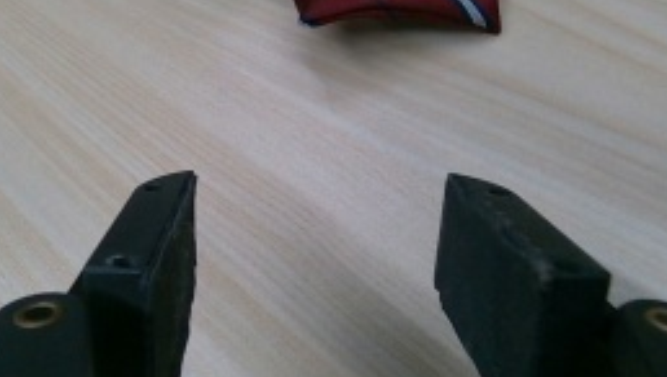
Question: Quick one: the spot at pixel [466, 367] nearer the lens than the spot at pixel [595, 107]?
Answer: Yep

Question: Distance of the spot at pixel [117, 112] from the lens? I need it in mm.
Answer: 182 millimeters

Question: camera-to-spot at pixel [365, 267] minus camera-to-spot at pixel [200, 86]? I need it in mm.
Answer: -33 millimeters

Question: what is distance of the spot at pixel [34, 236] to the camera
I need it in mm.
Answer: 166 millimeters

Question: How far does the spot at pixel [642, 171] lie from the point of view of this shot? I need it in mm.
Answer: 150 millimeters

